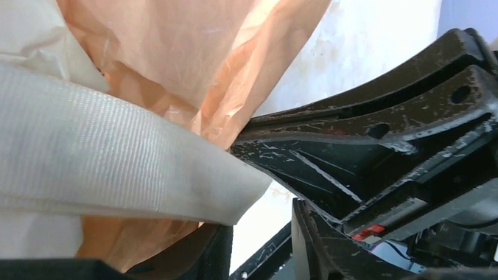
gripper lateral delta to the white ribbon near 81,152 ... Left 45 millimetres.
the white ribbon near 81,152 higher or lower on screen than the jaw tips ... Higher.
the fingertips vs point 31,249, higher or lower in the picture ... Higher.
